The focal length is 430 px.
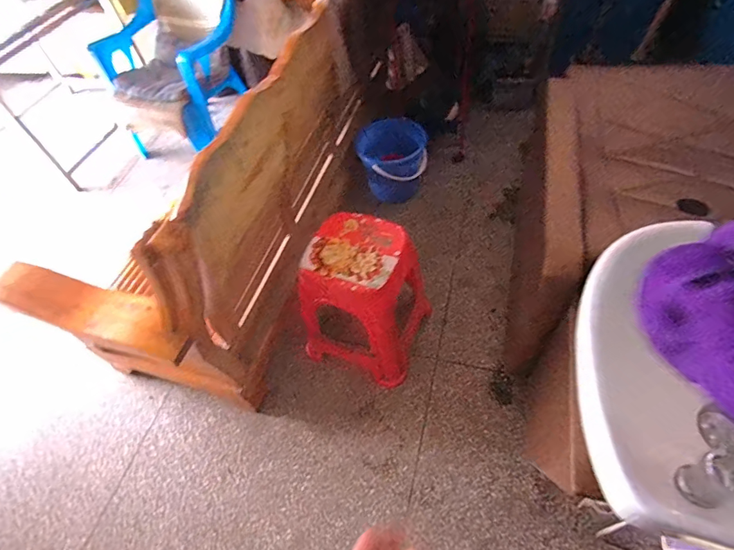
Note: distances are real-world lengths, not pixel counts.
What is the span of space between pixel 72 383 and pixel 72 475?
0.399m

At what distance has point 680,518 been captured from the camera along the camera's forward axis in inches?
20.52

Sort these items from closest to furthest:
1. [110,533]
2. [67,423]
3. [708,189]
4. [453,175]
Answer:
[708,189] < [110,533] < [67,423] < [453,175]

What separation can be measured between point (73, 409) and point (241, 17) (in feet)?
6.598

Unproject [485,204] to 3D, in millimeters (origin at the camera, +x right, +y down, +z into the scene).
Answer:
(504, -299, 1811)

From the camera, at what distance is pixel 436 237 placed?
69.20 inches

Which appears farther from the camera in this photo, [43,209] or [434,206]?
[43,209]

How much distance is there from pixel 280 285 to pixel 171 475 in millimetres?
674

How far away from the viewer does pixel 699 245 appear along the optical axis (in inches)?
10.60

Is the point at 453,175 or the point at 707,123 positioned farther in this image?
the point at 453,175

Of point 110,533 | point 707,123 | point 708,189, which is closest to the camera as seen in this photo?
point 708,189

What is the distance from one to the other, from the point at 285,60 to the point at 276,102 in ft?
0.494

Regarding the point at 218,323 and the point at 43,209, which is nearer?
the point at 218,323

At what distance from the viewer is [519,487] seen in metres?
1.204

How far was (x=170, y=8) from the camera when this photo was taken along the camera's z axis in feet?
7.438

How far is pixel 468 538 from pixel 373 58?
1.736 metres

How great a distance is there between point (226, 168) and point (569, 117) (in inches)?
32.13

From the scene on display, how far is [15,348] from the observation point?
179.5cm

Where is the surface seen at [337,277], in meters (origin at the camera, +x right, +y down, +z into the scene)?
(-0.080, 0.006, 1.139)

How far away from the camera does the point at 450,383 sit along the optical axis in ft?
4.592

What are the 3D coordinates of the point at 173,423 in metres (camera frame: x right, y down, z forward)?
(-0.643, 0.495, 1.419)

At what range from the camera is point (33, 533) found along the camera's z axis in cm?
125.4

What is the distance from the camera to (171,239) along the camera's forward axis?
0.764 meters
